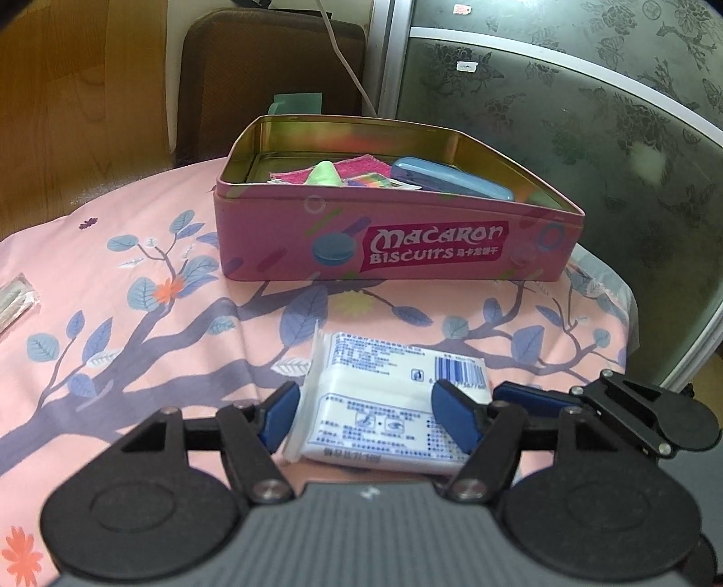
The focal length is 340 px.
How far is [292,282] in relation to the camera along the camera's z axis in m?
0.226

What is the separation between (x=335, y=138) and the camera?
443 millimetres

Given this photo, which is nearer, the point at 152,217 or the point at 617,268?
the point at 152,217

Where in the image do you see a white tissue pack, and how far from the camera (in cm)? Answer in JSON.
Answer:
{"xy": [389, 402], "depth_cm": 15.1}

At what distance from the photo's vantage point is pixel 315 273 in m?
0.227

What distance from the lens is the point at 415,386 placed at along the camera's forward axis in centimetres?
16.0

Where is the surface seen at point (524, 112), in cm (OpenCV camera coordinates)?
(24.6, -31.1, 42.5)

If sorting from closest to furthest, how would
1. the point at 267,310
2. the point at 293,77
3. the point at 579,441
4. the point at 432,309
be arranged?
the point at 579,441 → the point at 267,310 → the point at 432,309 → the point at 293,77

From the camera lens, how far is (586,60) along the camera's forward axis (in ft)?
1.010

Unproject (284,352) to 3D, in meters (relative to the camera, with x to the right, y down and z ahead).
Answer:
(-0.046, 0.024, 0.178)

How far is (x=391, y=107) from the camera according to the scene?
1.922 feet

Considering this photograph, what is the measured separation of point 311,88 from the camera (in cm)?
48.9

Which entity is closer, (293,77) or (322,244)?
(322,244)

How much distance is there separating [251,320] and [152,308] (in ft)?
0.229

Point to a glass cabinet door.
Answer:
(588,136)

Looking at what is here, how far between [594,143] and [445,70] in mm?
290

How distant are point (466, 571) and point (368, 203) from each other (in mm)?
192

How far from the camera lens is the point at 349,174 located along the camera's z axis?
39.6 centimetres
